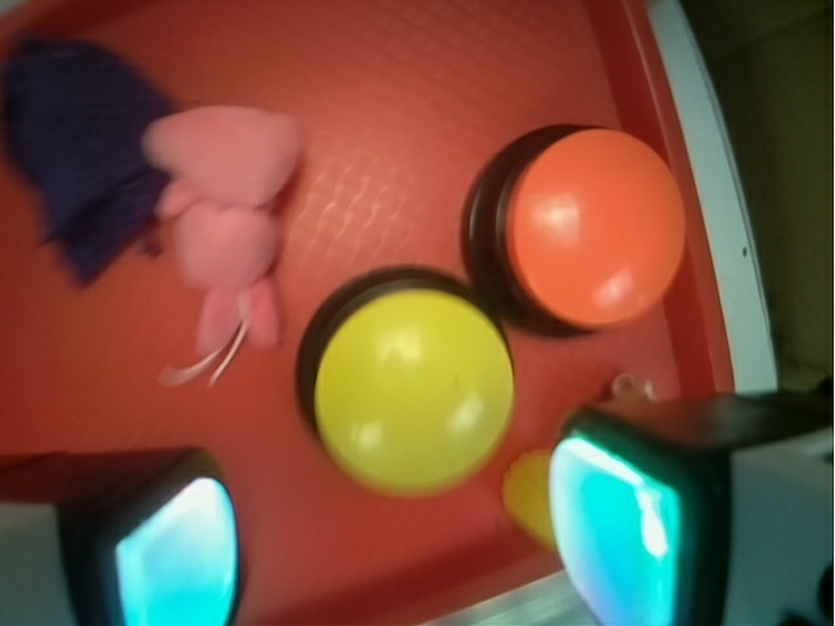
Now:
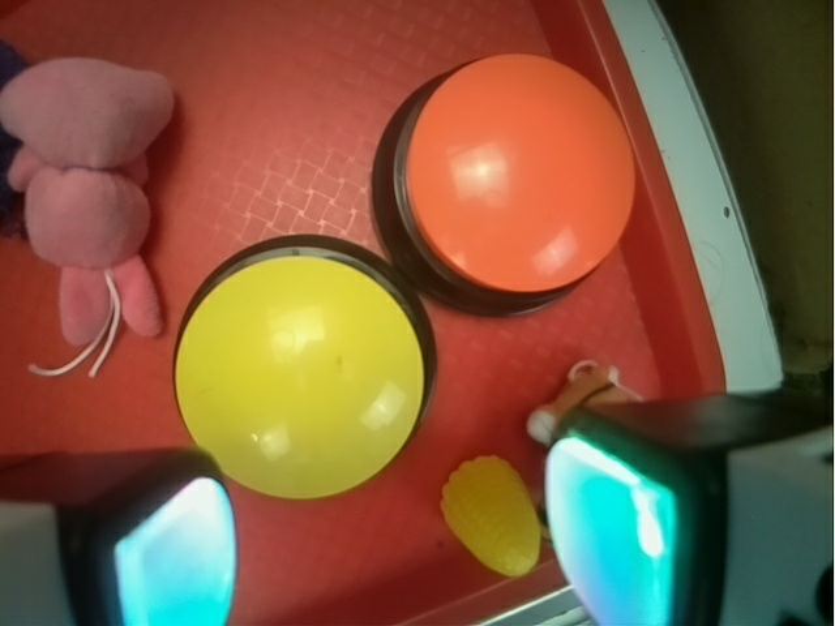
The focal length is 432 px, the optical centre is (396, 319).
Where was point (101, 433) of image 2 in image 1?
[220, 426]
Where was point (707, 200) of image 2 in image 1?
[731, 241]
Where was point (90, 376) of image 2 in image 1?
[212, 379]
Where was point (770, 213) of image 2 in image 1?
[780, 254]
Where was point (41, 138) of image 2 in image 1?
[204, 180]
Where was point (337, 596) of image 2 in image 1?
[412, 561]
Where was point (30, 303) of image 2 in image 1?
[158, 312]
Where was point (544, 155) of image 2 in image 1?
[620, 218]
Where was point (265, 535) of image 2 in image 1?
[357, 511]
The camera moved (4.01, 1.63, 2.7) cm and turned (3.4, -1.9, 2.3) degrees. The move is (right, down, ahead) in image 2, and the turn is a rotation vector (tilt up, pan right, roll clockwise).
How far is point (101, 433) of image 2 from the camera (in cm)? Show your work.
Same point in image 1: (220, 426)
Lens distortion: too large to triangulate
Depth by eye ≈ 14.5 cm
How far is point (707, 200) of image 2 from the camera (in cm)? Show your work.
Same point in image 1: (731, 241)
Lens distortion: too large to triangulate
Depth by eye ≈ 16.8 cm
